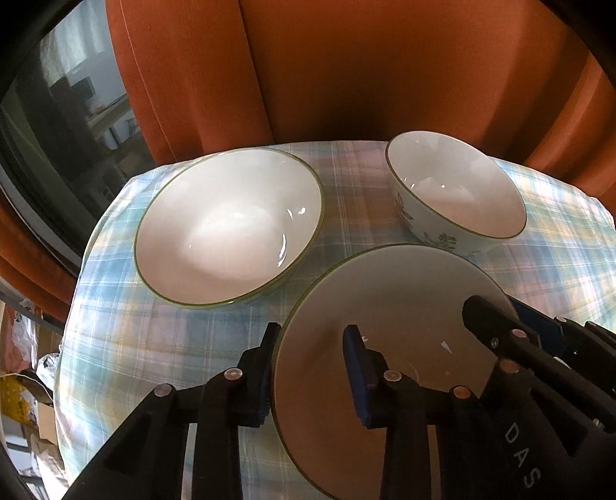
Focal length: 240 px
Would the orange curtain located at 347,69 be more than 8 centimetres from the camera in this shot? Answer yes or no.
yes
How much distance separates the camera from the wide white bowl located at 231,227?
19.3 centimetres
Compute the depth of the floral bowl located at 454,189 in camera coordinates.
19.3 centimetres
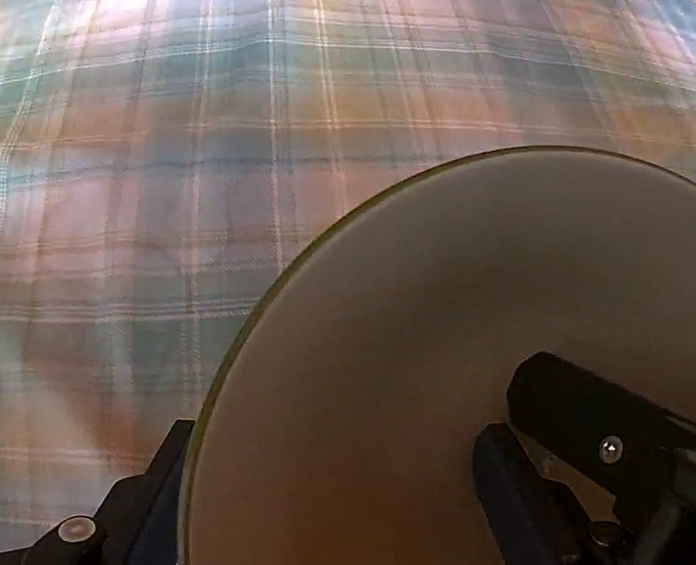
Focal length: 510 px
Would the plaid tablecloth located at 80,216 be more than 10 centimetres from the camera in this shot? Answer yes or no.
yes
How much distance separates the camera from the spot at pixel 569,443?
9.1 centimetres
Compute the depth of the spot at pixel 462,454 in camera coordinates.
10.6 centimetres
